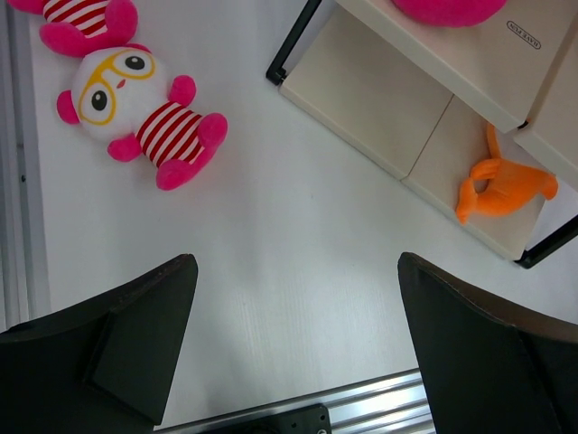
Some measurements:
Is the large pale-pink striped toy near x=81, y=27 left or right of the gripper, and by how much?
a. right: 260 millimeters
b. left: 260 millimeters
b. left: 260 millimeters
How much approach distance remains between the fingertips and the large pale-pink striped toy near x=81, y=27?
a. 245 millimeters
b. 362 millimeters
c. 166 millimeters
b. 362 millimeters
